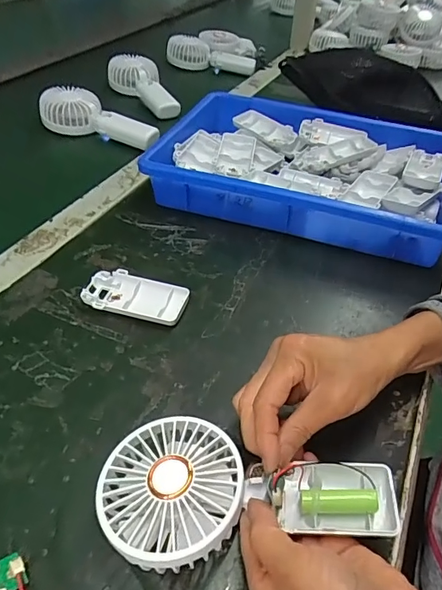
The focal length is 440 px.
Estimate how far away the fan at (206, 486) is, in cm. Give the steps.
Endpoints: (96, 513), (389, 467)
Physical span: about 18.6 cm
Apparent span = sqrt((389 - 96)^2 + (513 - 467)^2) = 297 px
Distance = focal length * physical span / apparent span = 440 * 18.6 / 297 = 27.6 cm
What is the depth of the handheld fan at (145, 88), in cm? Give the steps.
Endpoints: (109, 60), (181, 107)
Physical span: about 15.1 cm
Apparent span = sqrt((181 - 109)^2 + (107 - 60)^2) = 86 px
Distance = focal length * physical span / apparent span = 440 * 15.1 / 86 = 77.3 cm
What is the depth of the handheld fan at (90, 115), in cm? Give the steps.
Endpoints: (38, 106), (158, 130)
Physical span: about 18.5 cm
Apparent span = sqrt((158 - 38)^2 + (130 - 106)^2) = 122 px
Distance = focal length * physical span / apparent span = 440 * 18.5 / 122 = 66.7 cm
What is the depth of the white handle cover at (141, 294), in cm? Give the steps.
Endpoints: (85, 286), (184, 309)
Physical span: about 9.7 cm
Apparent span = sqrt((184 - 85)^2 + (309 - 286)^2) = 102 px
Distance = focal length * physical span / apparent span = 440 * 9.7 / 102 = 41.8 cm
